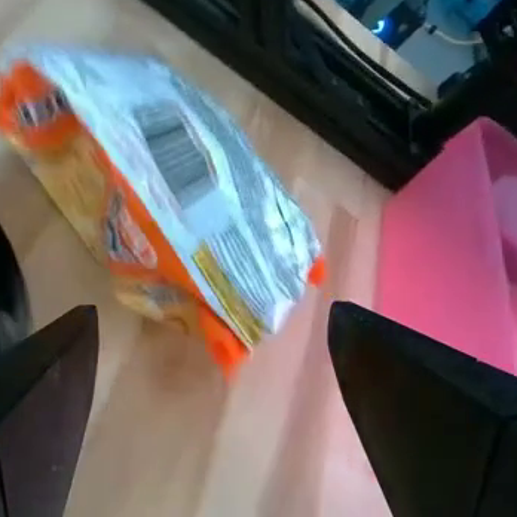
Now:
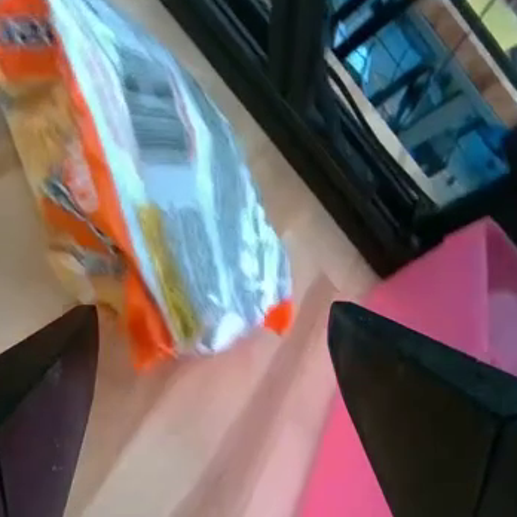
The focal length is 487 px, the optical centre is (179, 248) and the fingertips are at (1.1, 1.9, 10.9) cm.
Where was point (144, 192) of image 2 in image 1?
[191, 235]
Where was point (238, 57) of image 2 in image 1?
[210, 22]
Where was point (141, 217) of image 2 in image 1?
[196, 259]
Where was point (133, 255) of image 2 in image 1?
[199, 294]
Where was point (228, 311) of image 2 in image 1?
[277, 298]
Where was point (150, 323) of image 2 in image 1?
[227, 342]
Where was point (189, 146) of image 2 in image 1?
[210, 168]
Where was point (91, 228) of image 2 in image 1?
[156, 276]
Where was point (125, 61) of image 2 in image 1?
[139, 119]
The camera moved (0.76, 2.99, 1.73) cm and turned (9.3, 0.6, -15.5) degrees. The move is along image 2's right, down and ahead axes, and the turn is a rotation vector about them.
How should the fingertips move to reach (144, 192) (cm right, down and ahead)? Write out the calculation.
In image 1: (191, 235)
Lens distortion: small
Without the rotation = (191, 235) rotated by (-9.3, -0.6, 15.5) degrees = (178, 317)
Parallax in y = 317 − 192 = 125 px
Pixels from centre = 317 − 248 = 69 px
Depth = (focal length × move down − pixels from centre × move ahead) ÷ parallax = (487 × 2.99 − 69 × 1.73) ÷ 125 = (1456.13 − 119.37) ÷ 125 = 1336.76 ÷ 125 = 10.7 cm
Right of the camera = (x − centre x) × depth ÷ focal length = (144 − 179) × 10.7 ÷ 487 = -0.8 cm
Down from the camera = (y − centre y) × depth ÷ focal length = (192 − 248) × 10.7 ÷ 487 = -1.2 cm
Offset = (right, down, depth) − fingertips = (-0.8, -1.2, 10.7) − (1.1, 1.9, 10.9) = (-1.9, -3.1, -0.2) cm
Would closing now pinch that exact spot? no
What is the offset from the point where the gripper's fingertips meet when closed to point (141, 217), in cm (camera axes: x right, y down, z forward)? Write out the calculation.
In image 1: (196, 259)
Lens distortion: small
Without the rotation = (196, 259) rotated by (-9.3, -0.6, 15.5) degrees = (177, 342)
Parallax in y = 342 − 217 = 125 px
Pixels from centre = 342 − 248 = 94 px
Depth = (focal length × move down − pixels from centre × move ahead) ÷ parallax = (487 × 2.99 − 94 × 1.73) ÷ 125 = (1456.13 − 162.62) ÷ 125 = 1293.51 ÷ 125 = 10.3 cm
Right of the camera = (x − centre x) × depth ÷ focal length = (141 − 179) × 10.3 ÷ 487 = -0.8 cm
Down from the camera = (y − centre y) × depth ÷ focal length = (217 − 248) × 10.3 ÷ 487 = -0.7 cm
Offset = (right, down, depth) − fingertips = (-0.8, -0.7, 10.3) − (1.1, 1.9, 10.9) = (-1.9, -2.6, -0.6) cm
Would closing now pinch that exact spot? no
